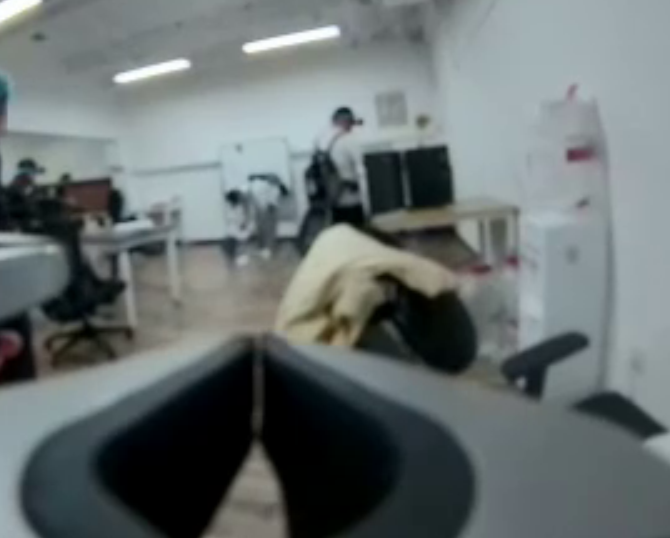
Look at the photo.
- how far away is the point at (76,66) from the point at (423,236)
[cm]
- around 607.9 centimeters
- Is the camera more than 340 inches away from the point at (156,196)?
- no
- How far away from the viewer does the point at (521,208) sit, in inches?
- around 101.7 inches
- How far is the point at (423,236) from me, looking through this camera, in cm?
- around 566.3 centimeters
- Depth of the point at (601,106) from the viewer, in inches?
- around 51.8 inches
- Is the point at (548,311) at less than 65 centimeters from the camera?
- no
